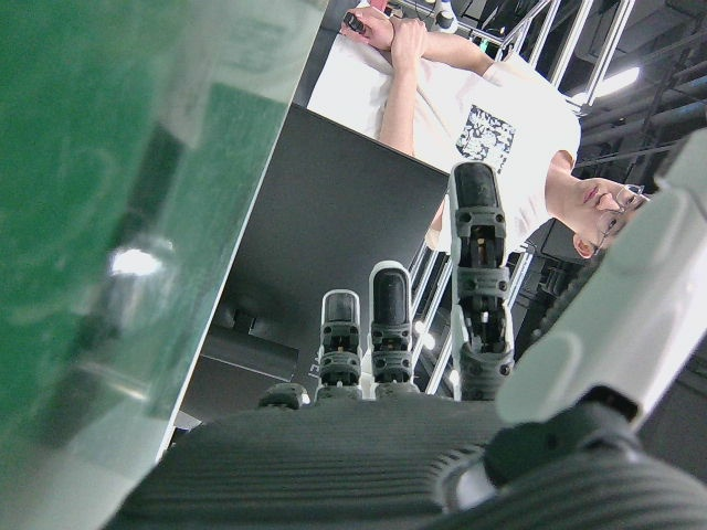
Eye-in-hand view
| measured depth of the spot at <505, 142> | 127.0 cm |
| camera depth of the spot at <613, 430> | 6.7 cm |
| the spot at <456, 66> vs the spot at <434, 502> farther | The spot at <456, 66> |
| farther from lens, the spot at <325, 237> or the spot at <593, 491> | The spot at <325, 237> |
| the spot at <215, 470> distance to camera | 7.5 cm |
